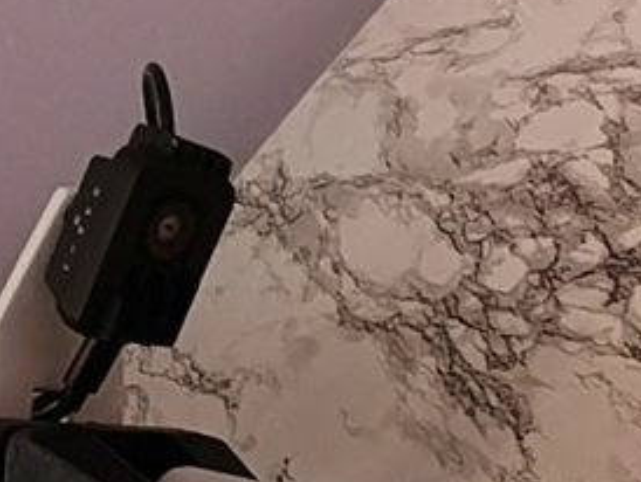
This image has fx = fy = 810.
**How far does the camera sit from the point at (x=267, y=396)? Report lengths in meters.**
0.444 m.

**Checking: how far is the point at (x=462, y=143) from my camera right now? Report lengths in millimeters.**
481 mm.

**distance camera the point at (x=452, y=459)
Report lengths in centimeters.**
34.1 cm.

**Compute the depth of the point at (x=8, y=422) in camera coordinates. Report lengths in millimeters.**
177 mm.

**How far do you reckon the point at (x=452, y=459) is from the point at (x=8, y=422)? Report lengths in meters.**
0.217 m.

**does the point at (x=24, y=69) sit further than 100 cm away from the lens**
No.

